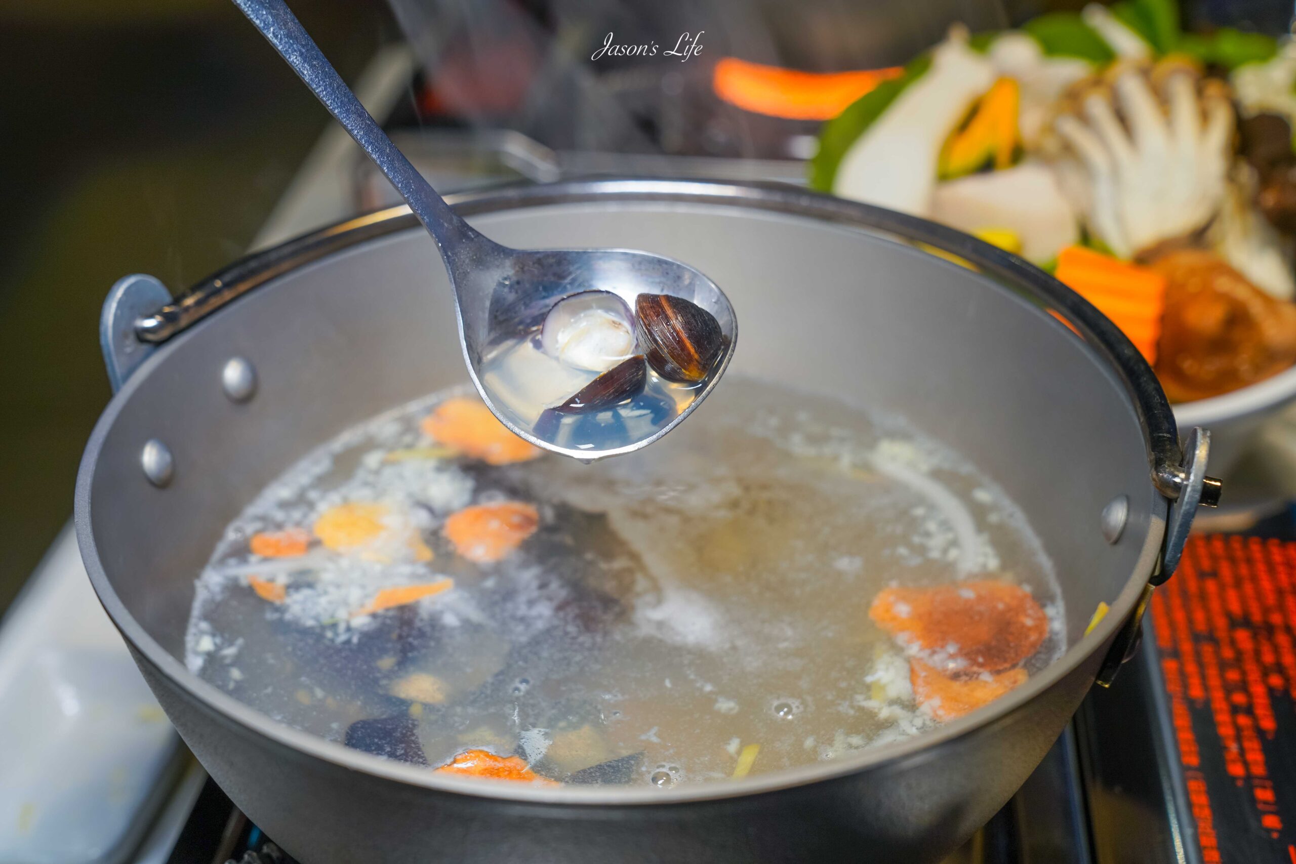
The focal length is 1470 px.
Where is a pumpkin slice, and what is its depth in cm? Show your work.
Pixel: (476, 433)
Endpoints: (431, 413), (534, 457)
Size in the image = sqrt((534 - 431)^2 + (457 - 413)^2) = 112 px
Real size ≈ 2.8 cm
Depth = focal length * real size / size in the image = 1470 * 2.8 / 112 = 36.8 cm
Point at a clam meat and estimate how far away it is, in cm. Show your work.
Pixel: (590, 330)
Endpoints: (540, 332), (634, 330)
Size in the image = sqrt((634 - 540)^2 + (332 - 330)^2) = 94 px
Real size ≈ 2.0 cm
Depth = focal length * real size / size in the image = 1470 * 2.0 / 94 = 31.3 cm
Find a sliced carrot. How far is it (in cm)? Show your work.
Pixel: (964, 623)
Endpoints: (868, 614), (1047, 632)
Size in the image = sqrt((1047 - 868)^2 + (632 - 614)^2) = 180 px
Real size ≈ 3.8 cm
Depth = focal length * real size / size in the image = 1470 * 3.8 / 180 = 31.0 cm
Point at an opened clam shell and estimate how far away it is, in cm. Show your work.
Pixel: (608, 387)
Endpoints: (560, 413), (647, 367)
Size in the image = sqrt((647 - 560)^2 + (413 - 367)^2) = 98 px
Real size ≈ 2.1 cm
Depth = focal length * real size / size in the image = 1470 * 2.1 / 98 = 31.5 cm
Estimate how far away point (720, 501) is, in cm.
34.7
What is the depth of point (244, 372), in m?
0.34
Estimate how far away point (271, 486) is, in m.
0.35
